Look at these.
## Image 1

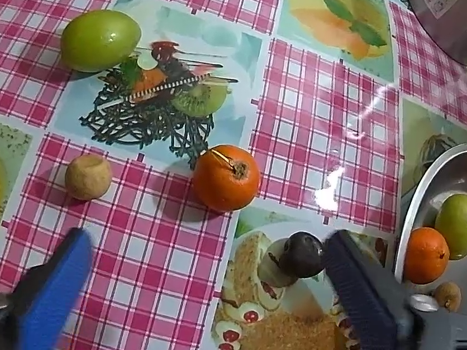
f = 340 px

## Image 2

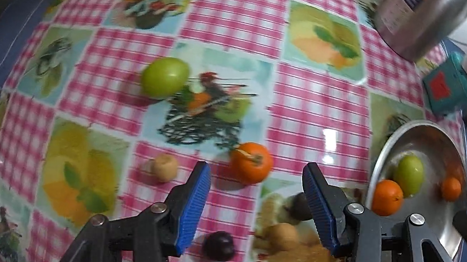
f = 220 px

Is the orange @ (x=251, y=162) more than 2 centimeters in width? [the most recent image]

Yes

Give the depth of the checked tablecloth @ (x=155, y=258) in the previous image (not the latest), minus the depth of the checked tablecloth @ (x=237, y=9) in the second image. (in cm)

-9 centimeters

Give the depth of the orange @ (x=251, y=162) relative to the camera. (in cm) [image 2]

17 centimeters

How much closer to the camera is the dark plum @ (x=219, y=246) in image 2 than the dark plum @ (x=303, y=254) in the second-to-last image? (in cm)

3 centimeters

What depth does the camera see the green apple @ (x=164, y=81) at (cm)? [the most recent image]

18 centimeters

